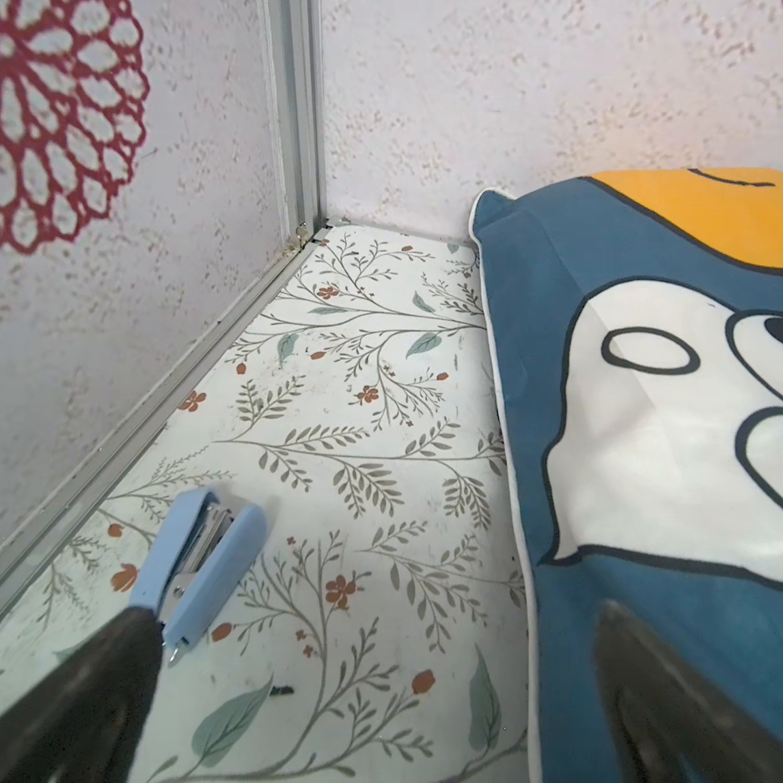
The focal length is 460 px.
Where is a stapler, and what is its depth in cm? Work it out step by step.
Pixel: (210, 539)
Endpoints: (151, 548), (230, 595)
Apparent size = √((230 − 151)² + (595 − 548)²) = 92 px
Physical size ≈ 3.8 cm
Depth = focal length × physical size ÷ apparent size = 460 × 3.8 ÷ 92 = 19.0 cm
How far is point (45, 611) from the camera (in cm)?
19.7
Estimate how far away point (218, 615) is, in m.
0.197
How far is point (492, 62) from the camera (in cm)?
34.6
